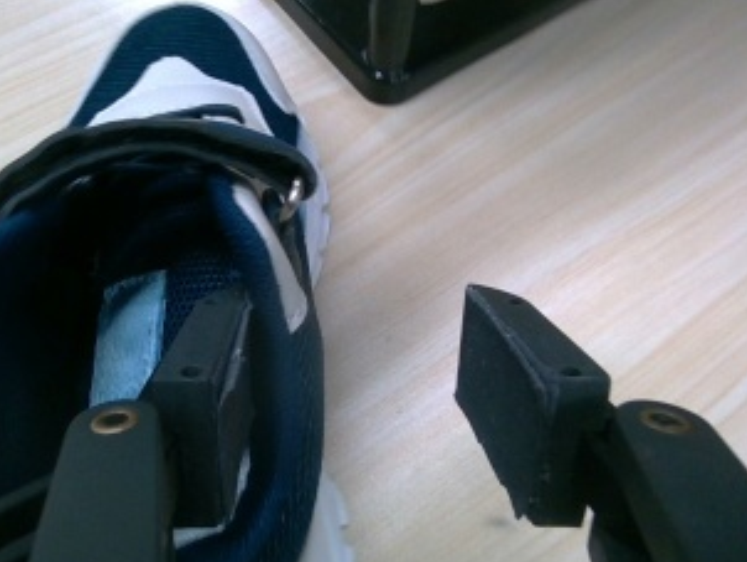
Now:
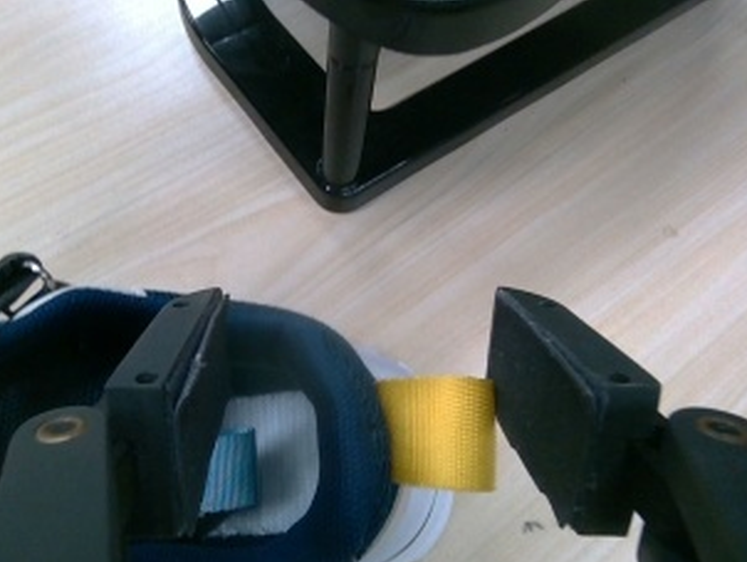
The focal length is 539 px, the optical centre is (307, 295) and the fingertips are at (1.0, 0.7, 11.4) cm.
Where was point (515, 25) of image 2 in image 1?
out of view
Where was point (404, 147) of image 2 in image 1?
[456, 35]
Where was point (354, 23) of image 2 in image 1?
out of view
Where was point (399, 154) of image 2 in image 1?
[451, 42]
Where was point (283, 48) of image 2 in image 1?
out of view
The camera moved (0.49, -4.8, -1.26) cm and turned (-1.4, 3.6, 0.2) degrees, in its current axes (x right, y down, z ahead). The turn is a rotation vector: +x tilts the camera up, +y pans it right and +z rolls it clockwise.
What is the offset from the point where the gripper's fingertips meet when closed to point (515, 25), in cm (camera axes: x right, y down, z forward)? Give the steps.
Same point in image 1: out of view, so can't triangulate
Depth ≈ 15.3 cm
Right of the camera = (x − centre x) × depth / focal length = (515 − 307) × 15.3 / 539 = 5.9 cm
Down from the camera = (y − centre y) × depth / focal length = (25 − 295) × 15.3 / 539 = -7.7 cm
From the fingertips = (right, down, depth) − fingertips = (5.9, -7.7, 15.3) − (1.0, 0.7, 11.4) = (4.9, -8.4, 3.9) cm
Is that point where the fingertips would close? no
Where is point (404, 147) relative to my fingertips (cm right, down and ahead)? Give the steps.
Same point in image 1: (456, 35)
Lens distortion: small
With the camera's turn undone = (456, 35) rotated by (1.4, -3.6, -0.2) degrees = (421, 22)
Shift in y = 22 − 147 = -125 px
Pixels from centre = 22 − 295 = -273 px
Depth = (focal length × move down − pixels from centre × move ahead) / shift = (539 × (-4.8) − (-273) × (-1.26)) / (-125) = (-2587.2 − 343.98) / (-125) = -2931.18 / (-125) = 23.4 cm
Right of the camera = (x − centre x) × depth / focal length = (404 − 307) × 23.4 / 539 = 4.2 cm
Down from the camera = (y − centre y) × depth / focal length = (147 − 295) × 23.4 / 539 = -6.4 cm
From the fingertips = (right, down, depth) − fingertips = (4.2, -6.4, 23.4) − (1.0, 0.7, 11.4) = (3.2, -7.1, 12.0) cm
Is that point where the fingertips would close? no
